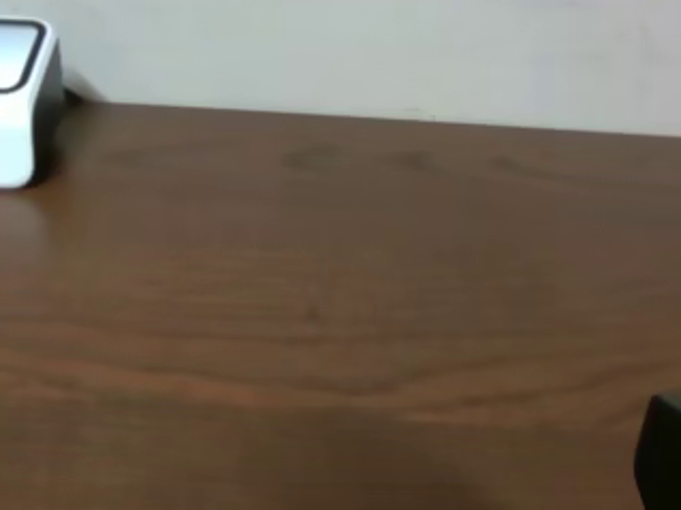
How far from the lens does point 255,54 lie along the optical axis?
573 millimetres

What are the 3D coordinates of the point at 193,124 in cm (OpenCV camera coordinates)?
(-12.5, -11.0, 57.3)

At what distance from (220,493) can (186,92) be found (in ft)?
1.300

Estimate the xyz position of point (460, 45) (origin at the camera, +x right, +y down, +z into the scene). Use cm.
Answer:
(9.8, -17.5, 57.9)

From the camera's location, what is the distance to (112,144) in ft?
1.741

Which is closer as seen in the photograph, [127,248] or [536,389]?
[536,389]

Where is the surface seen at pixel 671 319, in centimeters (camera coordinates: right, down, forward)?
(18.5, 3.5, 41.0)

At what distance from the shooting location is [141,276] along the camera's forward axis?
39.7 centimetres

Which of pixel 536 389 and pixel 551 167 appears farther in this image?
pixel 551 167

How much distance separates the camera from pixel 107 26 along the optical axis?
55.1 centimetres

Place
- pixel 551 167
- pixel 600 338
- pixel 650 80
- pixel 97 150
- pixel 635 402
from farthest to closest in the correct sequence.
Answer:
pixel 650 80 > pixel 551 167 > pixel 97 150 > pixel 600 338 > pixel 635 402

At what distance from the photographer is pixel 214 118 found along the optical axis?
0.585 m

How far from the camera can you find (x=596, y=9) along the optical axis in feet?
1.863

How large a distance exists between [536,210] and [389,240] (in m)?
0.119

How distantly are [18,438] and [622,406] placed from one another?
28.0 cm

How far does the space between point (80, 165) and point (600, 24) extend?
16.95 inches

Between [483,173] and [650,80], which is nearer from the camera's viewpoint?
[483,173]

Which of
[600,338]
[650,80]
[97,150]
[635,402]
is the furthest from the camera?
[650,80]

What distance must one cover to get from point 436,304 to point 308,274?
0.076m

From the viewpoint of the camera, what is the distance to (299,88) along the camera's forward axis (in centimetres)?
59.3

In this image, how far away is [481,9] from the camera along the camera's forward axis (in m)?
0.562

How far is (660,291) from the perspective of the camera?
0.434m

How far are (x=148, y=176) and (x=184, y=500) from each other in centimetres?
27.6
